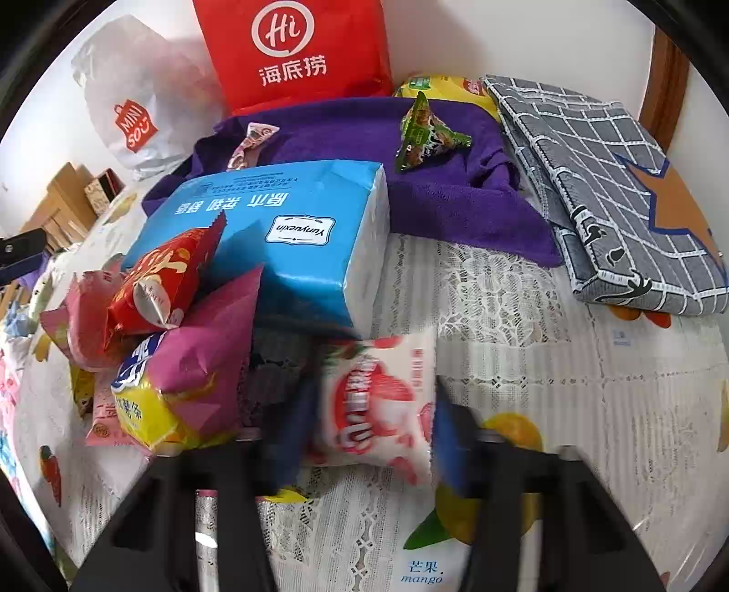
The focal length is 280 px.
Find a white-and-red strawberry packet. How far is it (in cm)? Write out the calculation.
Position in the image: (378, 401)
Edge pixels: (320, 400), (434, 405)
Span in the image = √((434 - 320)² + (405 - 400)²) = 114 px
Actual span ≈ 4.4 cm
Depth = focal length · actual span / span in the image = 280 · 4.4 / 114 = 10.8 cm
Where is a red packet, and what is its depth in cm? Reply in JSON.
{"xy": [164, 278], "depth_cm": 7.3}
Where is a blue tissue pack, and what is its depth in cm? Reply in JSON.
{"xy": [283, 228], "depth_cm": 10.8}
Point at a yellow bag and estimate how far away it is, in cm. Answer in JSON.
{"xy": [442, 87], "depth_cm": 26.2}
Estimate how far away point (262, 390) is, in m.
0.134
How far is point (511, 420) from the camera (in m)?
0.113
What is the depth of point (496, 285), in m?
0.153
